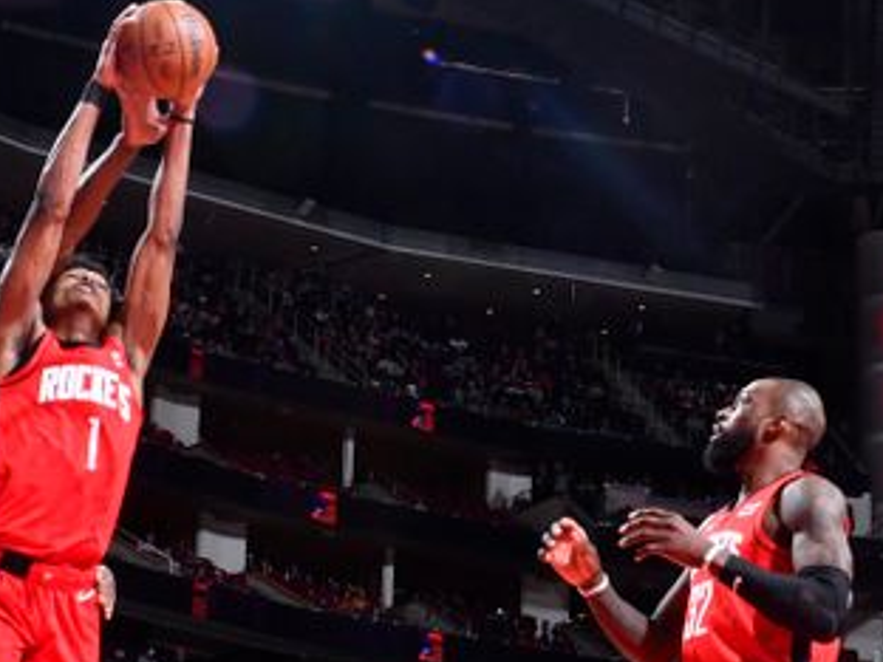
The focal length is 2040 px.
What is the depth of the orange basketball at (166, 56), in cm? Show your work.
Endpoints: (114, 49), (219, 49)
Real size: about 26.0 cm
Size in pixels = 219 - 114 = 105 px
Distance = focal length * real size / size in pixels = 2040 * 26.0 / 105 = 505.1 cm
